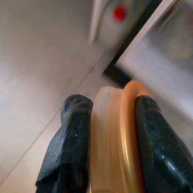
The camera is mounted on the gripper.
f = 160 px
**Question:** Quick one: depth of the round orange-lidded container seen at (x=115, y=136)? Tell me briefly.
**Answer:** Roughly 7.2 cm.

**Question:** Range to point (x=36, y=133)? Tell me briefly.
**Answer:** It's roughly 65.3 cm from the lens.

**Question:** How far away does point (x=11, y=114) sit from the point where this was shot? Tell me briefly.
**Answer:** Looks like 64.9 cm.

